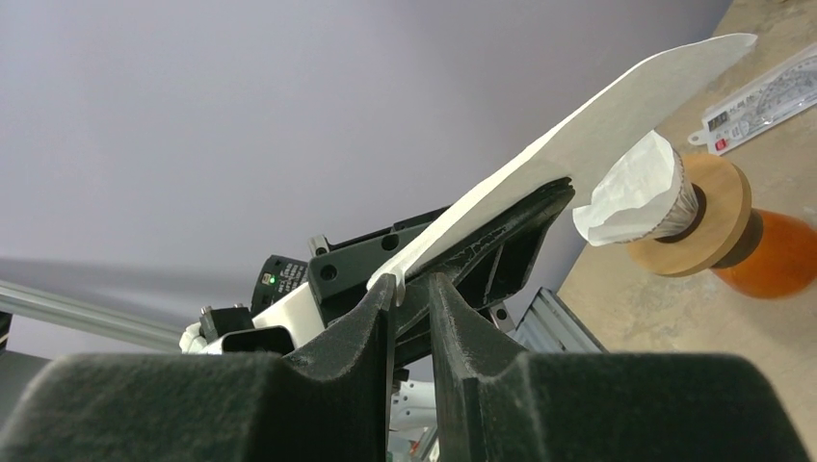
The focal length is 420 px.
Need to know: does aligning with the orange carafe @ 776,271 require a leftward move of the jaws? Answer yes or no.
no
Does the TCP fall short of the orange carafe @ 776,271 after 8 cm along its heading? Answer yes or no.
yes
